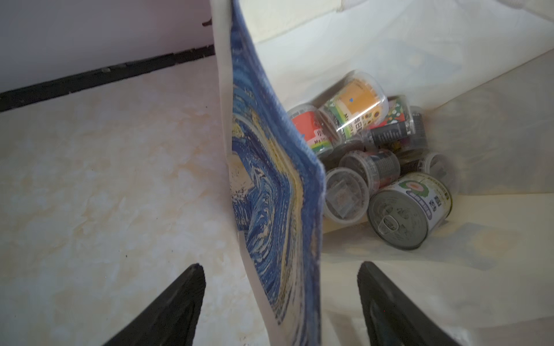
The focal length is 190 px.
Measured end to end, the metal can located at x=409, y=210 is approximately 0.11 metres.
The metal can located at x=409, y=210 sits 0.24 metres from the camera.
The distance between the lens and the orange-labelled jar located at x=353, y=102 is 0.23 metres.
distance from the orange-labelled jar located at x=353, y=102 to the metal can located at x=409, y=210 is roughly 0.14 metres
